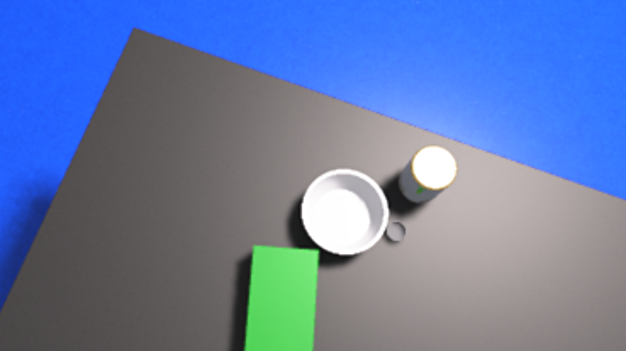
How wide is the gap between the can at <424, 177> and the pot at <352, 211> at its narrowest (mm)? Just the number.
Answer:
46
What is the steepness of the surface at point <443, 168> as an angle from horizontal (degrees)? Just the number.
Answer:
0
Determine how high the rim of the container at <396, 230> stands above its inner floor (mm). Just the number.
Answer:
11
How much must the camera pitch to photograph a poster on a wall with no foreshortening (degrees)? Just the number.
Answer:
75
